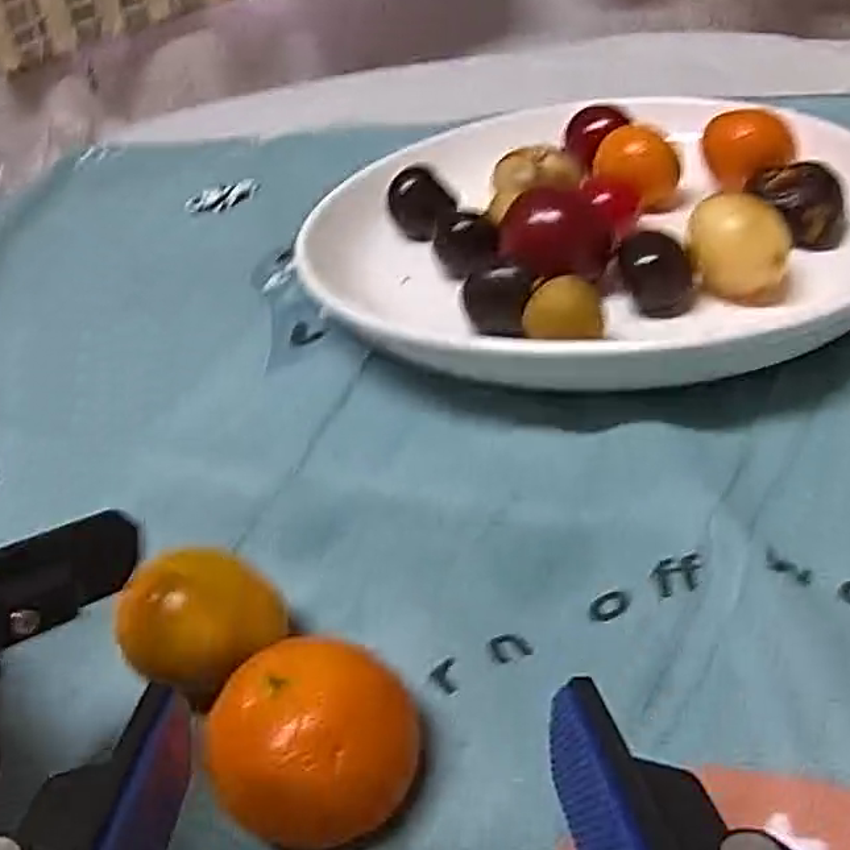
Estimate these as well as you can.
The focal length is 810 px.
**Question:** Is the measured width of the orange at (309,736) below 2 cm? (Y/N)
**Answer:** N

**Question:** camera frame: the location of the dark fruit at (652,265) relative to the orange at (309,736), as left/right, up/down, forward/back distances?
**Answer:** 10.6 cm to the right, 12.3 cm up, 10.9 cm forward

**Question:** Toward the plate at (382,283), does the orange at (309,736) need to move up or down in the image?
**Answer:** up

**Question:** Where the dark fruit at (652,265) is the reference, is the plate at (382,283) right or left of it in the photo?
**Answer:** left

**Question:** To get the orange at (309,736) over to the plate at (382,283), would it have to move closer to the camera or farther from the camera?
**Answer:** farther

